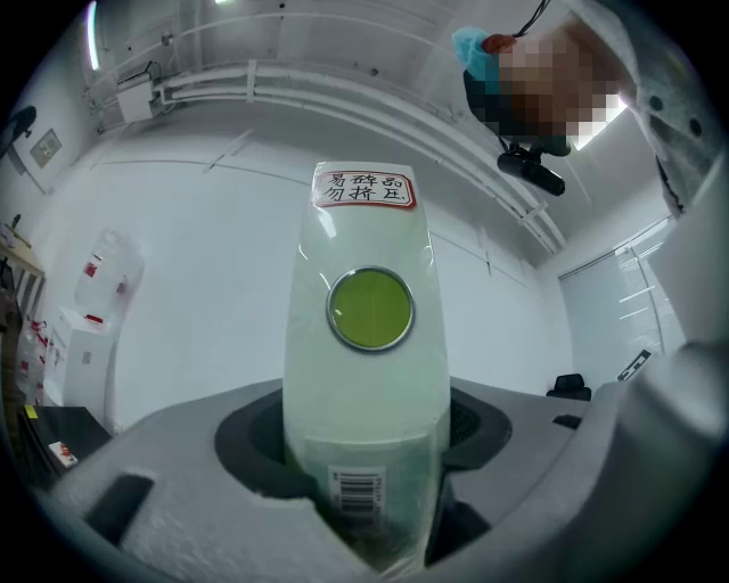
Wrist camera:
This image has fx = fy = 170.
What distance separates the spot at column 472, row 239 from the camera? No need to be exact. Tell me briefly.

Roughly 1.5 metres from the viewpoint.

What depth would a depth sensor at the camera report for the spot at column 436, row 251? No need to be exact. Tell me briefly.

The spot at column 436, row 251 sits about 1.2 metres away.

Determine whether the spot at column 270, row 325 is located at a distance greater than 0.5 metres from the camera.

Yes.

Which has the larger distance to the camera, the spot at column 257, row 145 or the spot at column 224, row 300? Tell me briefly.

My answer is the spot at column 257, row 145.

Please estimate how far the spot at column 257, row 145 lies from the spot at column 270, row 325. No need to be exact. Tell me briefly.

Just about 1.6 metres.

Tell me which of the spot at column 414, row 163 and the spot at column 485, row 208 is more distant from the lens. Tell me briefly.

I think the spot at column 485, row 208.

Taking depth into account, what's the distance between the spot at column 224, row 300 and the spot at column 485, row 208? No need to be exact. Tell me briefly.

Looks like 2.4 metres.

